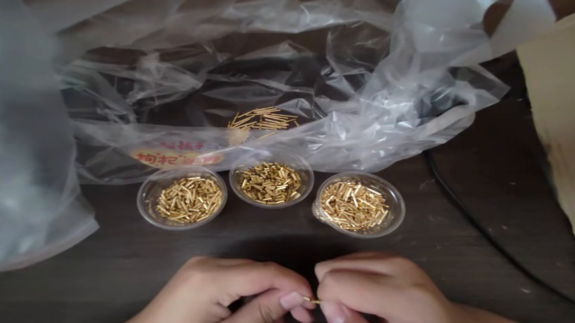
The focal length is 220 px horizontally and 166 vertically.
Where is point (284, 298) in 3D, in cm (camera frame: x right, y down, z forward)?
(-0.3, 11.8, 13.5)

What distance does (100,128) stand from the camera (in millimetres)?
191

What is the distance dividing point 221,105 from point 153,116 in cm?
8.9

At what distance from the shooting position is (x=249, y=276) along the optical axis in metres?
0.125

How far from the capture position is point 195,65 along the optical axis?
23.4cm

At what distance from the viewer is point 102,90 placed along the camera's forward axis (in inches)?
7.95

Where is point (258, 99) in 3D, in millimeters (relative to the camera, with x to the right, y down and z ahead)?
(-37, -101, 274)

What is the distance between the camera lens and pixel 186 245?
0.626ft

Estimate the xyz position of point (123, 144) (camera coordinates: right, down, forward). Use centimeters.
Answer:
(-15.8, -2.2, 19.5)

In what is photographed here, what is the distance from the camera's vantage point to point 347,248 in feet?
0.695

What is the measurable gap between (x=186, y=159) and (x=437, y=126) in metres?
0.224

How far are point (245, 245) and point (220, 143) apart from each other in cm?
14.2

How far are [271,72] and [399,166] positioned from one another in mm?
209

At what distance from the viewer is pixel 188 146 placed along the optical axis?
8.72 inches

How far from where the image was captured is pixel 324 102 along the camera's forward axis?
288 millimetres

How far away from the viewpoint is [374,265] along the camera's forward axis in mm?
142
